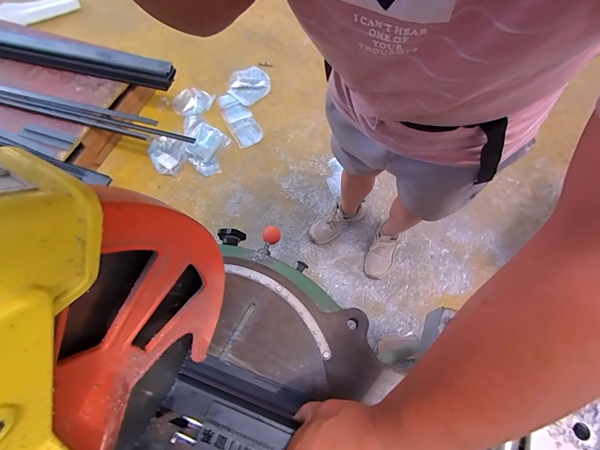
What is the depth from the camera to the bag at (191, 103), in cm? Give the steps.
Edges: (172, 101), (214, 101)
Real span parallel to the image plane: about 21.7 cm
Apparent span = 214 - 172 = 42 px
Focal length: about 310 px
Distance from the camera = focal length * real span / apparent span = 310 * 21.7 / 42 = 160.2 cm
